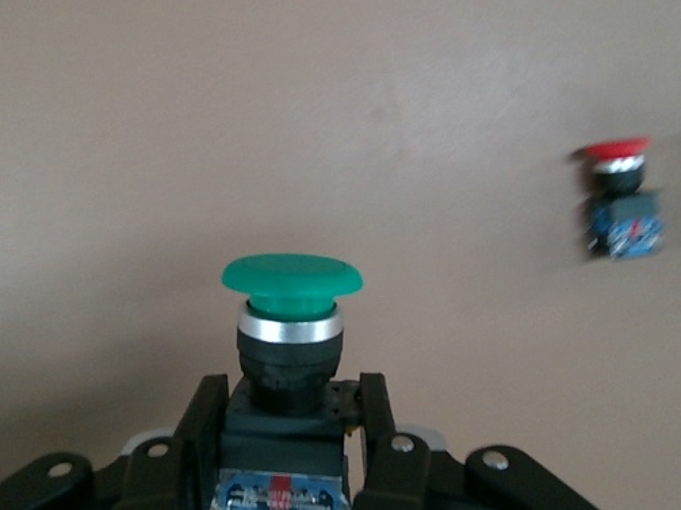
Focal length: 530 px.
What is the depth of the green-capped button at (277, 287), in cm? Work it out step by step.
True span ≈ 3.6 cm
Opposite edges: (229, 287), (360, 287)
Span in the image = 360 - 229 = 131 px
Depth = focal length × true span / span in the image = 530 × 3.6 / 131 = 14.6 cm
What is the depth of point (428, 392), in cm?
36.9
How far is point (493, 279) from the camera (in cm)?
36.7
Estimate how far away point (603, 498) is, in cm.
38.1
